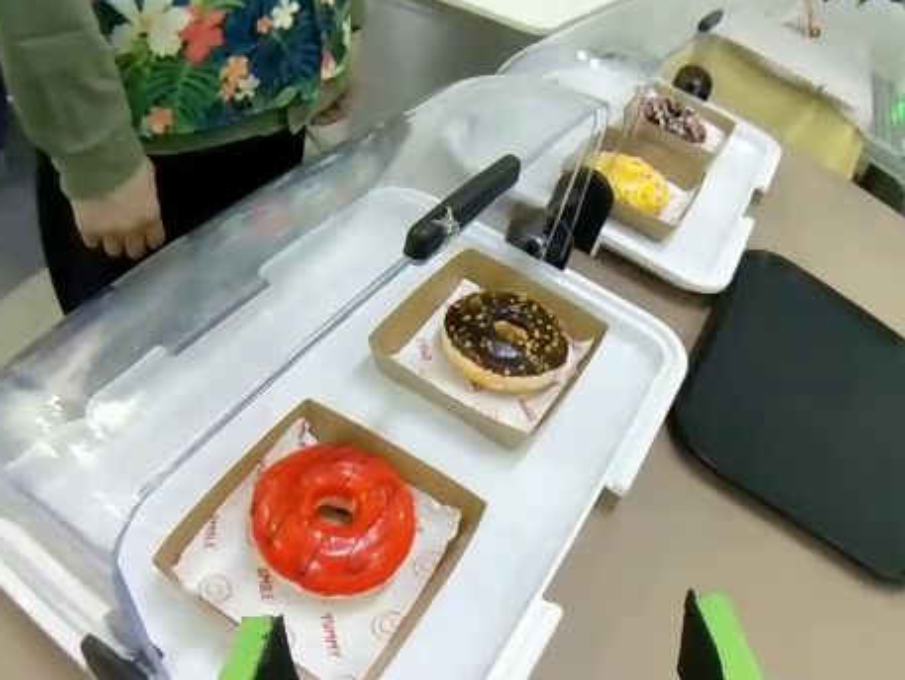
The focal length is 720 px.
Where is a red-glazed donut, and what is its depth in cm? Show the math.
Position in the image: (319, 554)
Opposite edges: (252, 520), (414, 520)
Size in the image = 414 - 252 = 162 px
Real size ~ 9.1 cm
Distance = focal length * real size / size in the image = 720 * 9.1 / 162 = 40.4 cm
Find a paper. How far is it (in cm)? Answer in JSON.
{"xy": [341, 637], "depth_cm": 37.7}
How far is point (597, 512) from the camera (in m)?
0.474
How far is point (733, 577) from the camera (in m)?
0.460
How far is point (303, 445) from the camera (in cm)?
43.3
